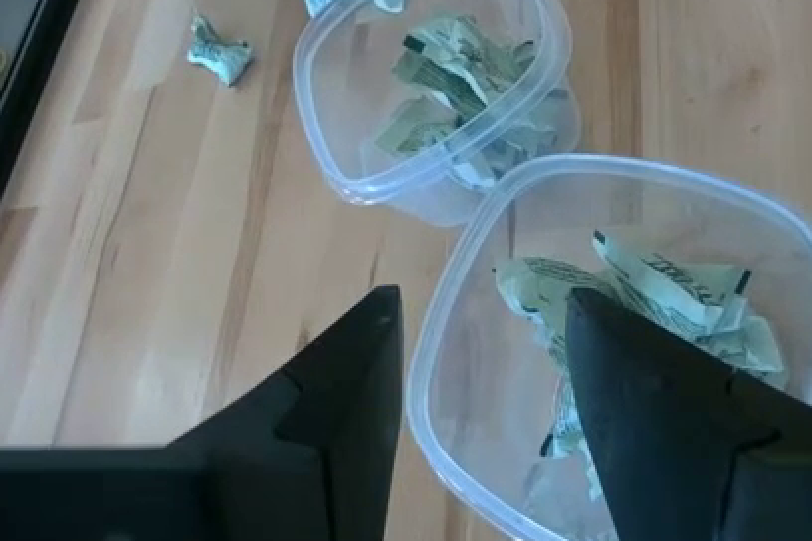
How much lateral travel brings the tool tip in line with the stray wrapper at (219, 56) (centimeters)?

left by 11.9

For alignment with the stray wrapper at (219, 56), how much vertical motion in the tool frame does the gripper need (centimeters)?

up by 1.3

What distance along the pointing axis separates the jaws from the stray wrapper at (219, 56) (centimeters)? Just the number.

24.2

